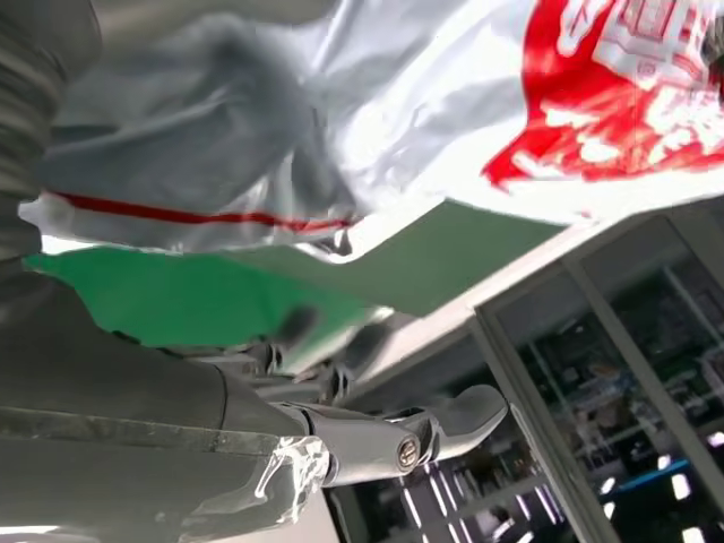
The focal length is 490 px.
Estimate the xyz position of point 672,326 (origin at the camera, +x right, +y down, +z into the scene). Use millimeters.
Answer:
(1482, 262, 2270)

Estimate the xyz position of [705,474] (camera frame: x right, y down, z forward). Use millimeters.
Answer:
(1505, 891, 2069)

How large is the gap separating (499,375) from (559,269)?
63.7 centimetres

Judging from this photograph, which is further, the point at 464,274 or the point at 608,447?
the point at 608,447

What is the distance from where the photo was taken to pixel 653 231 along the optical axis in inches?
93.84

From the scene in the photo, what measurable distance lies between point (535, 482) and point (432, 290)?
212.9 cm

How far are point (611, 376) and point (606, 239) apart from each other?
0.693m

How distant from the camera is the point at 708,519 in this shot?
2055mm

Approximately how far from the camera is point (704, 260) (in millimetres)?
2281

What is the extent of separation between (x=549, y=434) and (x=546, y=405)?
148mm

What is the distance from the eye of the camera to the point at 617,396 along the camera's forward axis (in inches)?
91.11

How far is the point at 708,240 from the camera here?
7.454 ft

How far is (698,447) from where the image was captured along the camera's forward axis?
2.105 m

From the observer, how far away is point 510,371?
8.280 ft

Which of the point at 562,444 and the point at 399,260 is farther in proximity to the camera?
the point at 562,444

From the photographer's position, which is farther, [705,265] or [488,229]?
[705,265]

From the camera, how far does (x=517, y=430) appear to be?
2433mm

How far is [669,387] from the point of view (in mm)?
2223

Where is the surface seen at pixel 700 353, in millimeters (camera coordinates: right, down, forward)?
(1565, 379, 2190)

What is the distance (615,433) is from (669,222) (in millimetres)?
1077

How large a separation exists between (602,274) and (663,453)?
2.893 ft
